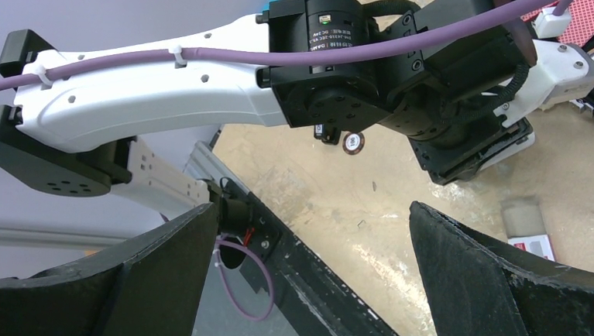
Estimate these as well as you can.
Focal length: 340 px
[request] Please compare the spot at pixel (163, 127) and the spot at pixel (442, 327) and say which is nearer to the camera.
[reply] It's the spot at pixel (442, 327).
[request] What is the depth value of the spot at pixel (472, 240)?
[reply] I'd estimate 9.5 cm.
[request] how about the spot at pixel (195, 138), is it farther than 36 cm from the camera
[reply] yes
